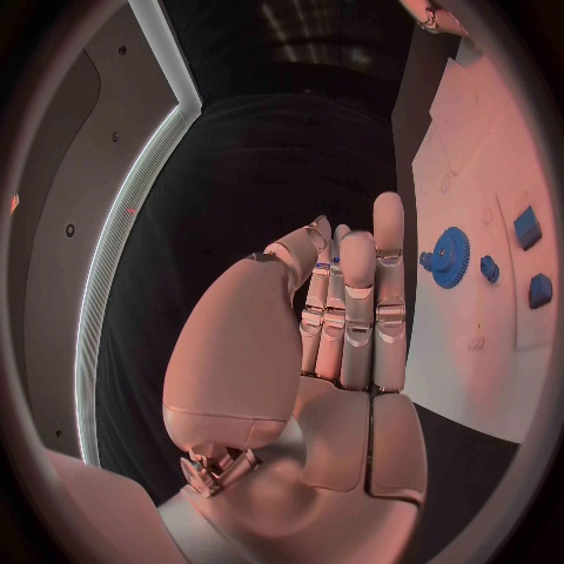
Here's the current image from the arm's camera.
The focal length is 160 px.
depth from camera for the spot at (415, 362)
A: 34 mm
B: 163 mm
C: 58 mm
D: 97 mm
B
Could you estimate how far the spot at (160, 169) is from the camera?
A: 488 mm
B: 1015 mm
B
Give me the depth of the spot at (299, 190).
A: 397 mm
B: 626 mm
B
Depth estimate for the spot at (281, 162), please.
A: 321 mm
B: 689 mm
B
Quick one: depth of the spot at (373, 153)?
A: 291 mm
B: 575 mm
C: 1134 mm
B
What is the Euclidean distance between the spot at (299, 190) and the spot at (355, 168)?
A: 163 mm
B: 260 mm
B
